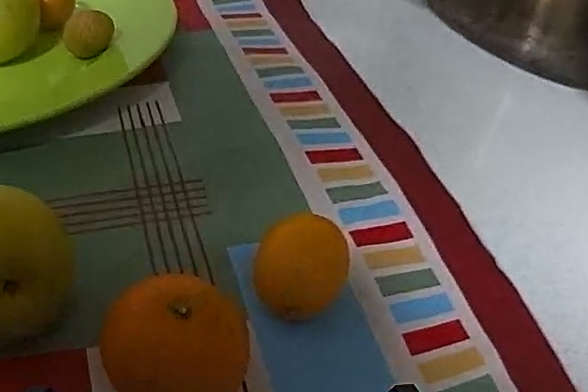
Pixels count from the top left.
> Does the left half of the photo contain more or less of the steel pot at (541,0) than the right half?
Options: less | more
less
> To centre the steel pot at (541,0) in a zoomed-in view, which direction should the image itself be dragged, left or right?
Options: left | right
left
